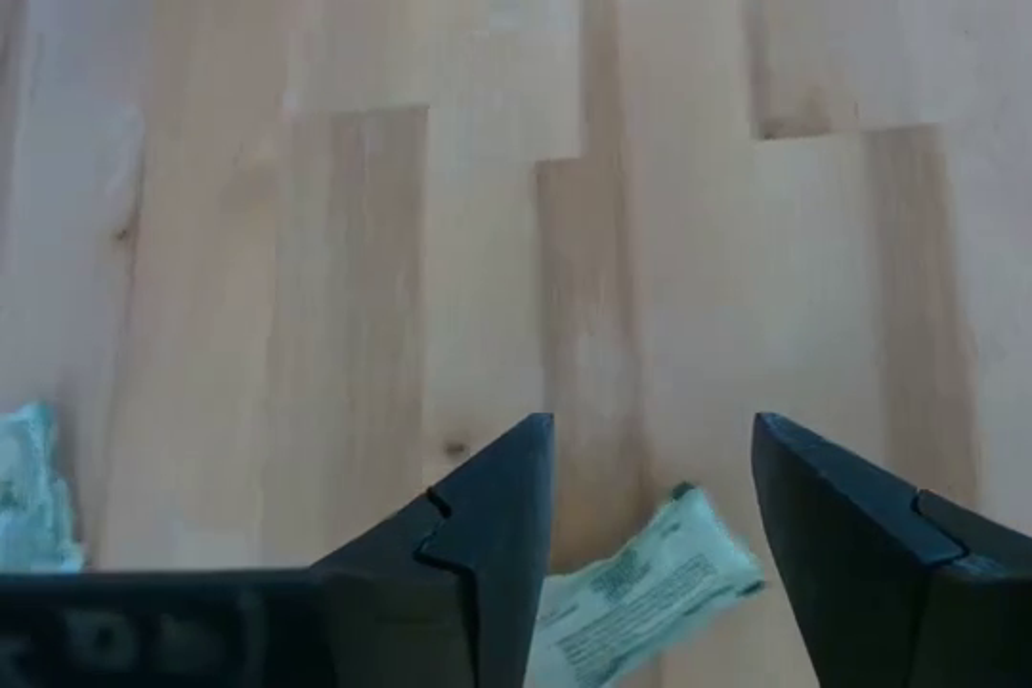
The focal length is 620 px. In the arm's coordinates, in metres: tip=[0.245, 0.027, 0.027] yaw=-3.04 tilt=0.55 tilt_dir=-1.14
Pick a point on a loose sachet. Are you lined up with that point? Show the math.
Loose sachet: pixel (631, 593)
Spot straight below the gripper: (684, 444)
Error right in the picture ≈ -0.011 m
Error up in the picture ≈ -0.033 m
Picture right, in the arm's axes = (cos(yaw), sin(yaw)) = (cos(-3.04), sin(-3.04)) = (-0.995, -0.101)
Picture up, in the arm's axes = (-sin(yaw), cos(yaw)) = (0.101, -0.995)
Move = error right × picture right + error up × picture up = -0.011 × (-0.995, -0.101) + (-0.033) × (0.101, -0.995) = (0.008, 0.034) m
Goal = tip + move = (0.245, 0.027) + (0.008, 0.034) = (0.253, 0.061) m
Distance to move = √(0.008² + 0.034²) = 0.035 m
Lined up (within 0.02 m)? 0.035 ≥ 0.02, so no
